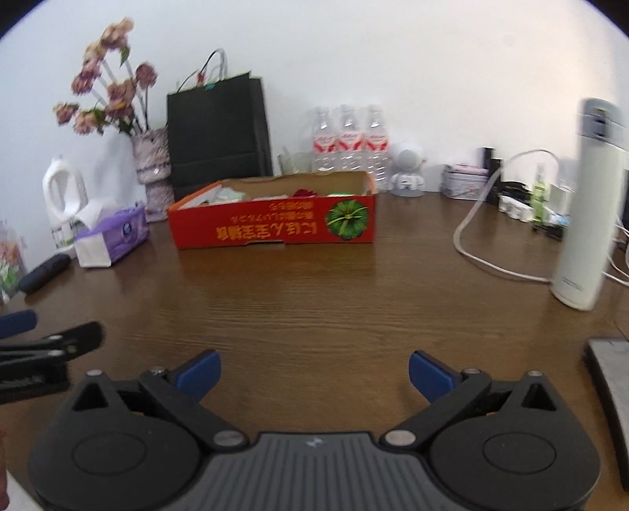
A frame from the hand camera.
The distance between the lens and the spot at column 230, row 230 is 0.419 m.
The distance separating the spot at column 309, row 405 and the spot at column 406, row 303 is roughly 0.148 m.
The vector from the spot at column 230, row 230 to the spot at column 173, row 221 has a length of 0.100 m.
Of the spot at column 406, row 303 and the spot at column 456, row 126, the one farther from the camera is the spot at column 456, row 126.
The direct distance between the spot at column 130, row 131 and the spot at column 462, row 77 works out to 0.909 m.
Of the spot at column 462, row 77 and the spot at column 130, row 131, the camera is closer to the spot at column 462, row 77.
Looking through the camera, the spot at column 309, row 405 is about 0.187 m away.
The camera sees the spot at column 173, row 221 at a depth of 0.417 m.
